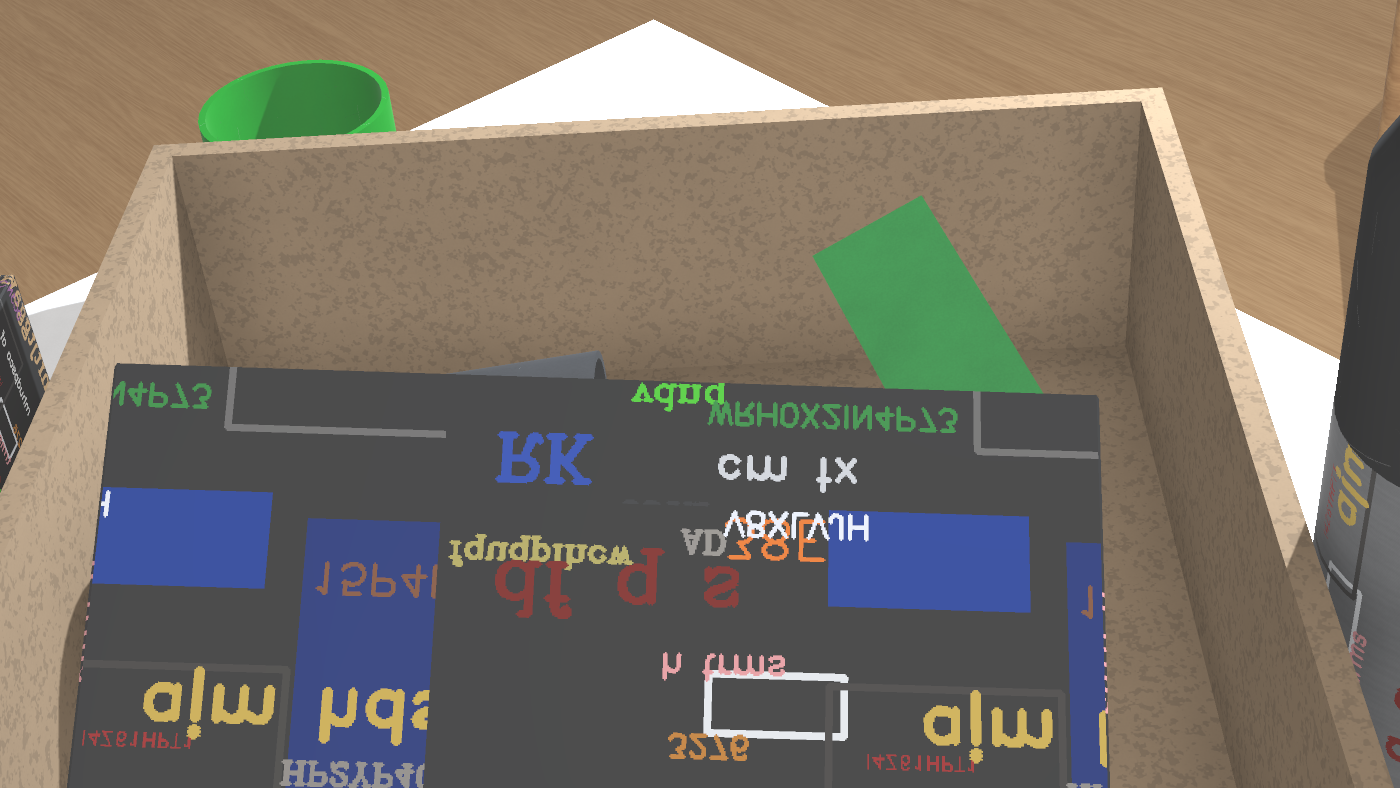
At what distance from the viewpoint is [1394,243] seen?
518 millimetres

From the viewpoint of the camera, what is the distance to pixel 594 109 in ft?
3.473

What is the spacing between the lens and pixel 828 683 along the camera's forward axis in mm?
516

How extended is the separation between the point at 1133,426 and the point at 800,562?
1.081 ft

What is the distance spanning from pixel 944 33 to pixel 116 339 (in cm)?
212.9

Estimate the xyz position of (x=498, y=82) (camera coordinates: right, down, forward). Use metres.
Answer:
(-0.269, -0.415, 2.727)

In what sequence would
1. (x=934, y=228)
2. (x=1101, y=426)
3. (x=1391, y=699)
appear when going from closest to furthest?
(x=1391, y=699)
(x=934, y=228)
(x=1101, y=426)

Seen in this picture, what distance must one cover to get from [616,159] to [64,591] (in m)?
0.272

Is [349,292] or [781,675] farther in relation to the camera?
[349,292]

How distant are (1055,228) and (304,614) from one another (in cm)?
41.1

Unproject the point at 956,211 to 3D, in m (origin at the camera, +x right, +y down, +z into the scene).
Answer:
(0.103, -0.073, 0.821)

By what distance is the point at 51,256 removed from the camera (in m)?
2.466

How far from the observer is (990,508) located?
530 mm

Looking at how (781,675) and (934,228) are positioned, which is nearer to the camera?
(781,675)

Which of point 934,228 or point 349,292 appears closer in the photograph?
point 934,228

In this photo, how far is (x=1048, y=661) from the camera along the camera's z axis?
51.9 cm

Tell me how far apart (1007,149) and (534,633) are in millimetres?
364

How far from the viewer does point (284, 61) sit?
2.821 metres

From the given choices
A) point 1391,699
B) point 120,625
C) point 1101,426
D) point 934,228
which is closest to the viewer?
point 120,625

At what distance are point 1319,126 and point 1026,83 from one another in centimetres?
36.8

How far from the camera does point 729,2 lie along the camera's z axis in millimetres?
2862

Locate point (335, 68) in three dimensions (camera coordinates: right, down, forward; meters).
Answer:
(-0.162, -0.145, 0.911)

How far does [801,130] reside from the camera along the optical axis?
800mm
